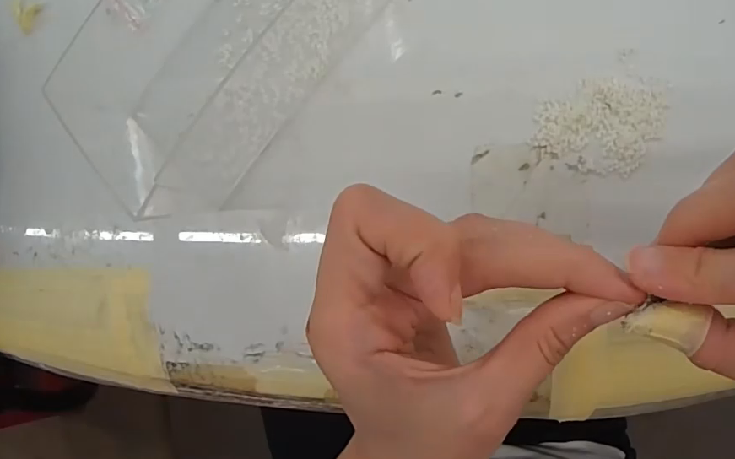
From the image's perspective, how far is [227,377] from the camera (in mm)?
264

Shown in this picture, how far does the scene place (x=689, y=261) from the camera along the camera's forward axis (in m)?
0.113

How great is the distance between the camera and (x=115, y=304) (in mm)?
273

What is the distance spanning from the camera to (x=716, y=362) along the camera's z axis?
114 mm

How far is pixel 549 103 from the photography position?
0.222 metres

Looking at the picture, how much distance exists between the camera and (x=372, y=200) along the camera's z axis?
0.122m

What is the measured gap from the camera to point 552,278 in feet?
0.433

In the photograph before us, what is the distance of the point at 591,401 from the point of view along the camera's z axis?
0.745ft
